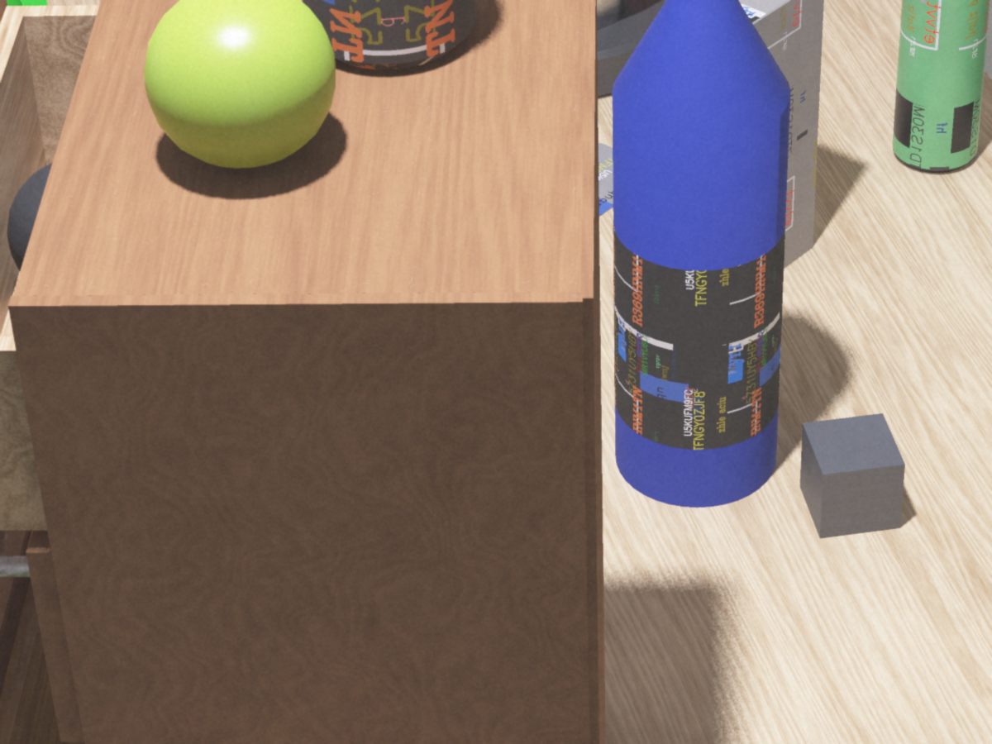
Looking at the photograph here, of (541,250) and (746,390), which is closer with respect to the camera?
(541,250)

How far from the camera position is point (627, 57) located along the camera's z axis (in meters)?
1.77

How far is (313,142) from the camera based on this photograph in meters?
0.96

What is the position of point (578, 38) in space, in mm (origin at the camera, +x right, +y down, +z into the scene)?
(31, -124, 1009)

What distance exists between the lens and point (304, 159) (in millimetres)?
949

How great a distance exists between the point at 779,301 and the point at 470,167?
48.3 centimetres

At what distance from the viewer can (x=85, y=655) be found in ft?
3.21

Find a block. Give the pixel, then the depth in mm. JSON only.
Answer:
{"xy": [851, 475], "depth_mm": 1402}

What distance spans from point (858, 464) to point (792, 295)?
215 millimetres

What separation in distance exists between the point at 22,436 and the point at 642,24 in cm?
92.6

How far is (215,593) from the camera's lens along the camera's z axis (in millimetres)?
958

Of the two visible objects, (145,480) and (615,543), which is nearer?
(145,480)

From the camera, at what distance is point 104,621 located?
968 millimetres

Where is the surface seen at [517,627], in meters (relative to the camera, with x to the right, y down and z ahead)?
(0.008, 0.091, 0.964)

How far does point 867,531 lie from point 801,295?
21.4 centimetres

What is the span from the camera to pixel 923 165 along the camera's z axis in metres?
1.69

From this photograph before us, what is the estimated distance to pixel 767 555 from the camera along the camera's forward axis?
1415 mm

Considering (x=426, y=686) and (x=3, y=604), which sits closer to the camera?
(x=426, y=686)
